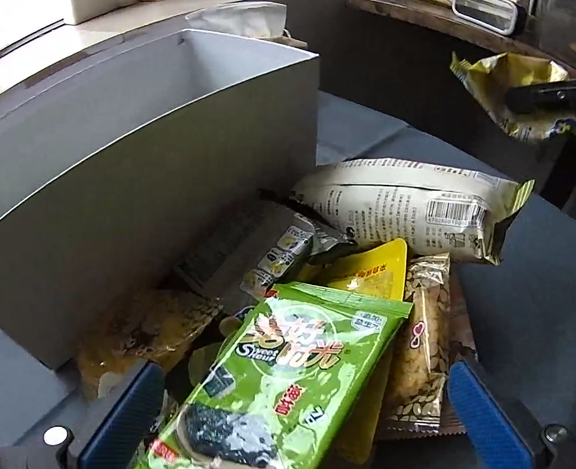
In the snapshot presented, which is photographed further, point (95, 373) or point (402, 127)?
point (402, 127)

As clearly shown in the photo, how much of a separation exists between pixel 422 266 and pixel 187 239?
164mm

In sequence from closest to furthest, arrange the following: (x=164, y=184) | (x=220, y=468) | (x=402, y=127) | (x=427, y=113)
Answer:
(x=220, y=468), (x=164, y=184), (x=402, y=127), (x=427, y=113)

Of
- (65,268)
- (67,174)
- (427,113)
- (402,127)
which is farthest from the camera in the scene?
(427,113)

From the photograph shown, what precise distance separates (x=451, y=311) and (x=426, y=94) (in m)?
1.106

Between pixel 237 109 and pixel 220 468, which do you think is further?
pixel 237 109

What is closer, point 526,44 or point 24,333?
point 24,333

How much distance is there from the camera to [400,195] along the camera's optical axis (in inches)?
7.73

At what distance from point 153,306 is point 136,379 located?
0.121 m

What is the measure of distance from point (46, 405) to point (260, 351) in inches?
6.73

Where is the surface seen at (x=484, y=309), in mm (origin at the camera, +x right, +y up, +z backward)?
(146, -54, -223)

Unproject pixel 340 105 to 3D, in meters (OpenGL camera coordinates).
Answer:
(0.068, 0.174, -0.438)

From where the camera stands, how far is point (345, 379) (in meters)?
0.133

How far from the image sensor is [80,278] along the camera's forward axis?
18.6cm

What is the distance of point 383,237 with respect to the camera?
0.206 metres

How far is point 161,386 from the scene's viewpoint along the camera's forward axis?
10.3cm

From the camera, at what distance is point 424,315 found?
0.158 m

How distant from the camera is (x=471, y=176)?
18.4cm

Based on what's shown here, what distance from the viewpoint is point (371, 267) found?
0.204 metres

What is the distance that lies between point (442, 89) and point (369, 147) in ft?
3.281

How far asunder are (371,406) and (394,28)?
0.906 meters

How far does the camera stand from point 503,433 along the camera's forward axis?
0.208 ft

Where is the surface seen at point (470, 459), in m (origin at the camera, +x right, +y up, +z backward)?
(0.107, -0.131, -0.151)
